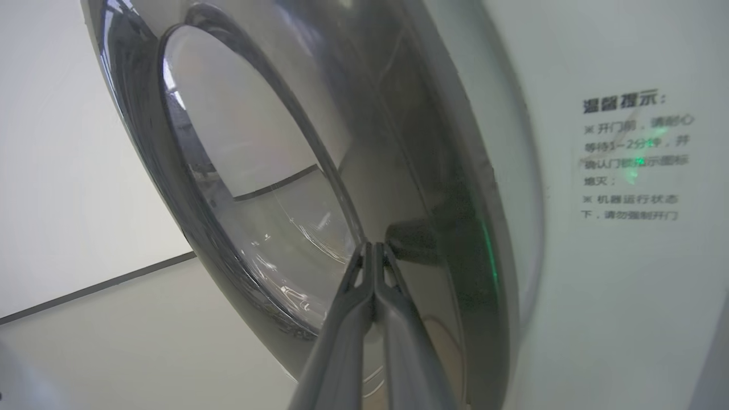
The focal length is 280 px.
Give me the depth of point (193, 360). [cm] Around 72.2 centimetres
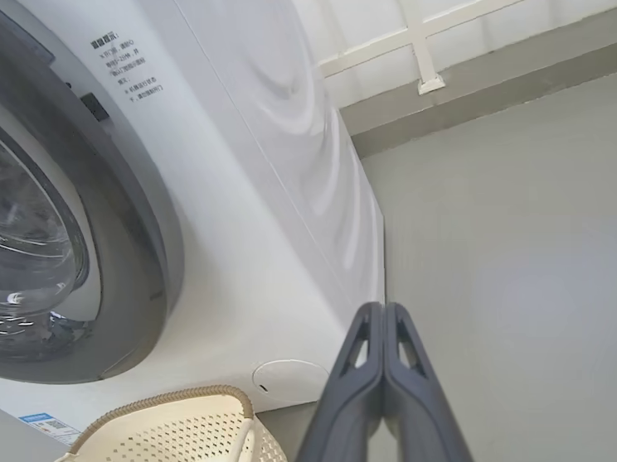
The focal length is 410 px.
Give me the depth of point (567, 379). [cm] Around 39.6 centimetres
